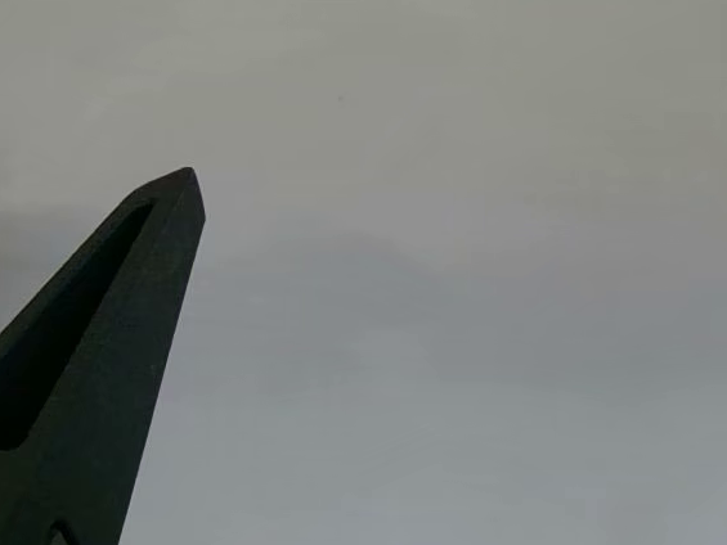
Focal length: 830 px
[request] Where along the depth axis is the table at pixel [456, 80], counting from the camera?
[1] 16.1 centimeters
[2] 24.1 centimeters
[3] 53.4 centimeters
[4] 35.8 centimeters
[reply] 3
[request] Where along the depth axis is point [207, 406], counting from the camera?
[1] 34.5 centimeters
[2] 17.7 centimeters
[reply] 1
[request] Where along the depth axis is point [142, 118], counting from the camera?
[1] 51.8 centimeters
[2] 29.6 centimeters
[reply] 1
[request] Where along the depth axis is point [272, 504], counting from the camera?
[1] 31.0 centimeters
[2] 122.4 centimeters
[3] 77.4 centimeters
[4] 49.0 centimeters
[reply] 1
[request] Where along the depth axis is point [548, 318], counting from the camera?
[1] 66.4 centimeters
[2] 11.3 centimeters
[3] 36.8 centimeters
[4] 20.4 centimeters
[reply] 3
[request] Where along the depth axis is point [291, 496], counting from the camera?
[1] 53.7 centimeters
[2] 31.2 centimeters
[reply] 2
